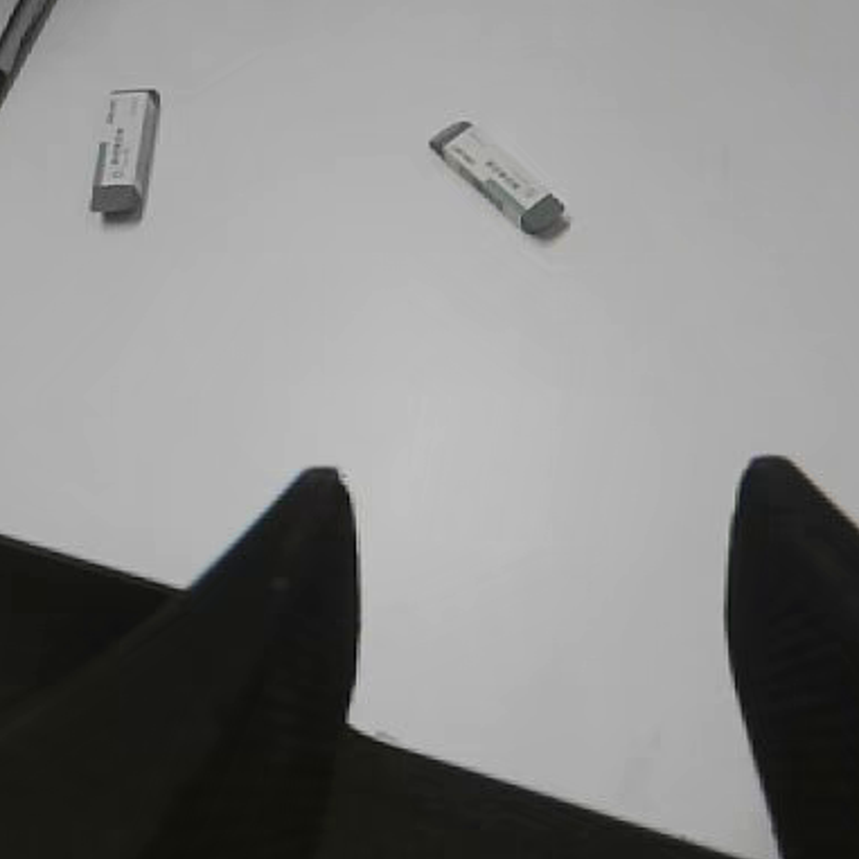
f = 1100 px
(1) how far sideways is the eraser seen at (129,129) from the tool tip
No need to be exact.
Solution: left 15 cm
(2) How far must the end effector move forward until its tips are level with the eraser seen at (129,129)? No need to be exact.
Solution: 32 cm
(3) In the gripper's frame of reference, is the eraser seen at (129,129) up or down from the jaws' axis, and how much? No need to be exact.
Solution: down 4 cm
